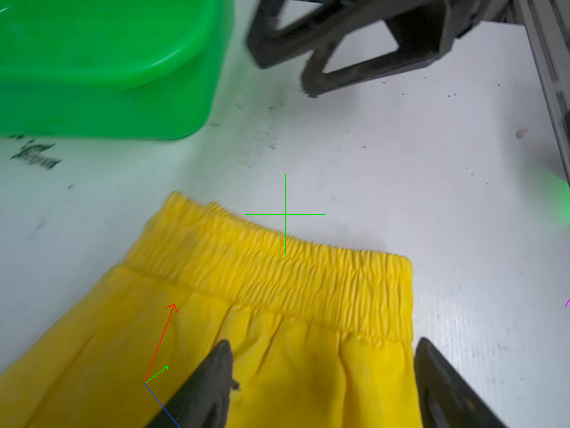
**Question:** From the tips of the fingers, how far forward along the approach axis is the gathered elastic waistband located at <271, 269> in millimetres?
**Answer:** 71 millimeters

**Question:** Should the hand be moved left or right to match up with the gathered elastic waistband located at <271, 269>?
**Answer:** left

